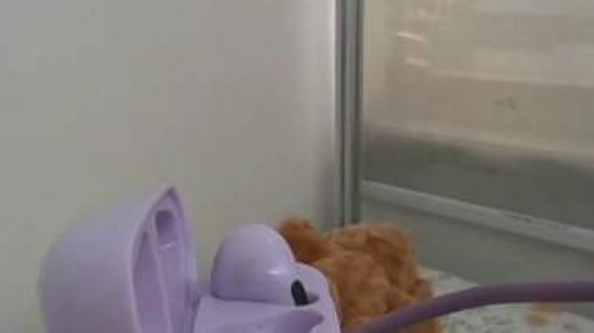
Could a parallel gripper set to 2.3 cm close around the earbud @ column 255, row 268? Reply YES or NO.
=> YES.
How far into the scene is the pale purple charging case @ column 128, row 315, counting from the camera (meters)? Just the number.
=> 0.073
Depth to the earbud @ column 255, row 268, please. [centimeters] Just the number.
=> 9.8
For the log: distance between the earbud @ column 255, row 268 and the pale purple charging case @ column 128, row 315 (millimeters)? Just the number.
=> 29
